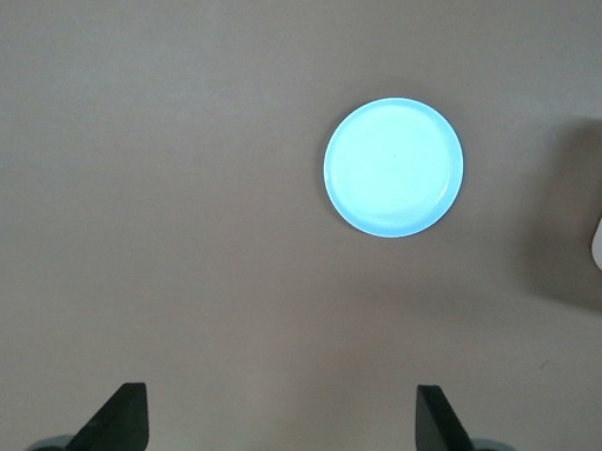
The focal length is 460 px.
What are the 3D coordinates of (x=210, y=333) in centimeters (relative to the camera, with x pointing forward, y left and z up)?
(68.8, 13.7, -16.4)

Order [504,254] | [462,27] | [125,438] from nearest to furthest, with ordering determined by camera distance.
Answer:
[125,438], [462,27], [504,254]

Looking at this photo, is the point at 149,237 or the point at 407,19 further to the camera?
the point at 149,237

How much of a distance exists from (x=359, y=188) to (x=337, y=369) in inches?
10.82

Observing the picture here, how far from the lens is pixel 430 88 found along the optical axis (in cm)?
60.9

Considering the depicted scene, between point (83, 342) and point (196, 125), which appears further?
point (83, 342)

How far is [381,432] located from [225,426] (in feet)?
0.804

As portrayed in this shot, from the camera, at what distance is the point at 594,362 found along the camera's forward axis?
2.158ft

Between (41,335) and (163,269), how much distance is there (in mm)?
227

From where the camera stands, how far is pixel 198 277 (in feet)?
2.211

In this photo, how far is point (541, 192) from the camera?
0.622 m

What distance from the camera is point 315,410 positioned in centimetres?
70.0

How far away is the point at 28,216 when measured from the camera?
2.211 feet

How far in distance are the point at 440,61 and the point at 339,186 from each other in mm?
210

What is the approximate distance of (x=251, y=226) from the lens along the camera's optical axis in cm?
65.6

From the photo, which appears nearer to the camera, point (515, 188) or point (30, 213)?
point (515, 188)

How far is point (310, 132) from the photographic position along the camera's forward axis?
2.062ft

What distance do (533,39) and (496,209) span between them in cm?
22.5

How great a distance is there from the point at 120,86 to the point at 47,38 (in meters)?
0.116

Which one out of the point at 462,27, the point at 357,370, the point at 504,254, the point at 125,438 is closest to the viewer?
the point at 125,438

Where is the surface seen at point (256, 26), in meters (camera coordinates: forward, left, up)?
(0.610, 0.059, 0.263)

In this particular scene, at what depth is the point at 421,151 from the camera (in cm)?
61.8

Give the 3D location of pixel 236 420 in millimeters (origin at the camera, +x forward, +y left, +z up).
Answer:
(711, 102, -309)
